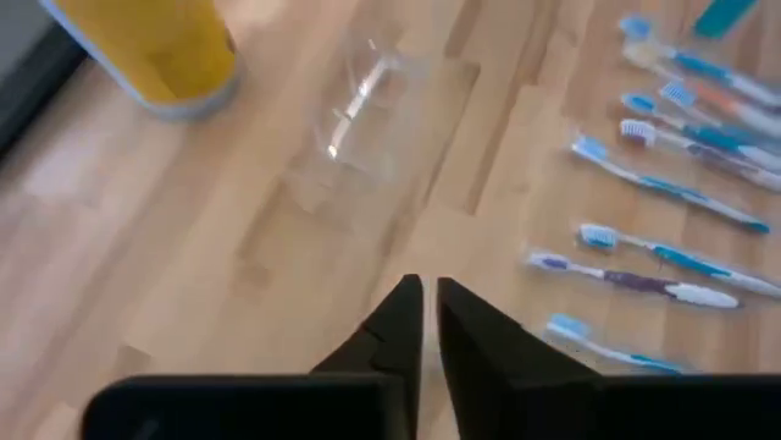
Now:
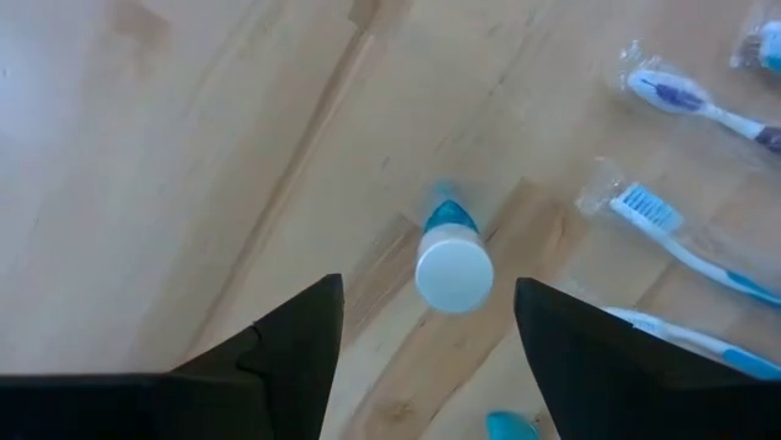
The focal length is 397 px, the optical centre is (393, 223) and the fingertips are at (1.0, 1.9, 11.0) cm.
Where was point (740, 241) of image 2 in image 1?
[626, 335]
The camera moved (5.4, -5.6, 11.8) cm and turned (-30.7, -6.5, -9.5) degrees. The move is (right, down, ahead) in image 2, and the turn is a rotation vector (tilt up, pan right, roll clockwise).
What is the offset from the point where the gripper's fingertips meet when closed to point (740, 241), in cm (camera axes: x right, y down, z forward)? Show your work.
Same point in image 1: (626, 335)
Lens distortion: small
Without the rotation = (626, 335) rotated by (30.7, 6.5, 9.5) degrees = (678, 161)
Shift in y = 161 - 241 = -80 px
Pixels from centre = 161 - 223 = -62 px
Depth = (focal length * move down - pixels from centre * move ahead) / shift = (397 * (-5.6) - (-62) * 11.8) / (-80) = (-2223.2 - (-731.6)) / (-80) = -1491.6 / (-80) = 18.6 cm
Right of the camera: about 16.5 cm
Down from the camera: about 0.8 cm
From the fingertips = (right, down, depth) - fingertips = (16.5, 0.8, 18.6) - (1.0, 1.9, 11.0) = (15.5, -1.1, 7.6) cm
Between the fingers? no
